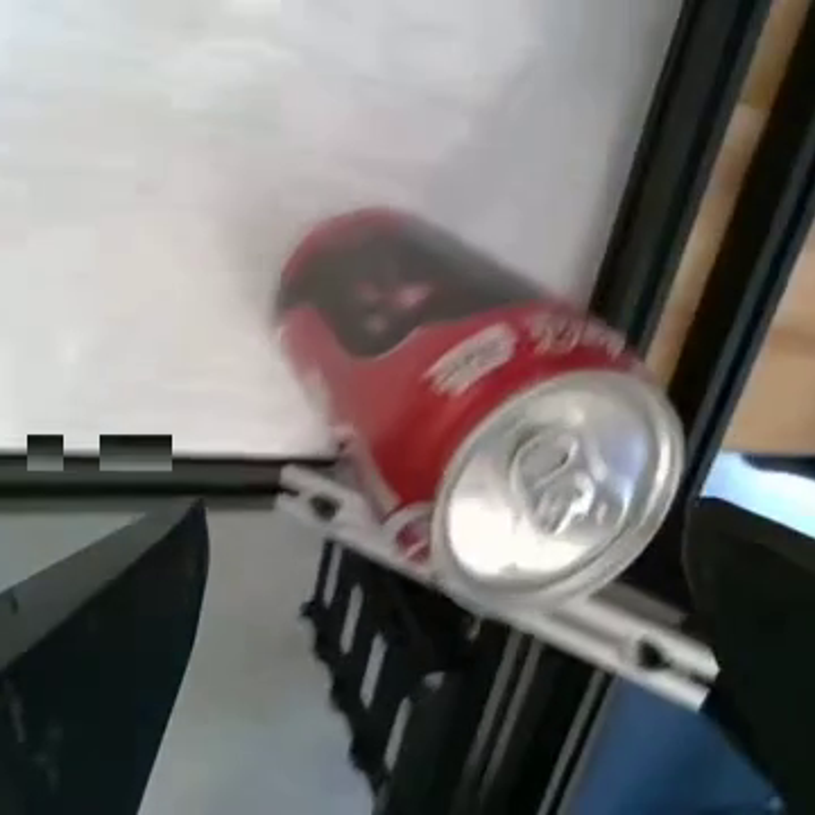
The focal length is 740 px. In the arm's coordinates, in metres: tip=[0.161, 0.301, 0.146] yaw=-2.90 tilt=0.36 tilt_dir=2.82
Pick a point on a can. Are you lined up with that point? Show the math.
Can: pixel (508, 429)
Where the gripper would land: (374, 391)
Gap right in the picture ≈ 0.019 m
Gap up in the picture ≈ 0.002 m
Picture right, in the arm's axes = (cos(yaw), sin(yaw)) = (cos(-2.90), sin(-2.90)) = (-0.971, -0.239)
Picture up, in the arm's axes = (-sin(yaw), cos(yaw)) = (0.239, -0.971)
Move = gap right × picture right + gap up × picture up = 0.019 × (-0.971, -0.239) + 0.002 × (0.239, -0.971) = (-0.018, -0.006) m
New position = tip + move = (0.161, 0.301) + (-0.018, -0.006) = (0.143, 0.295) m
Length of the move = √((-0.018)² + (-0.006)²) = 0.019 m
Lined up (within 0.02 m)? 0.019 < 0.02, so yes
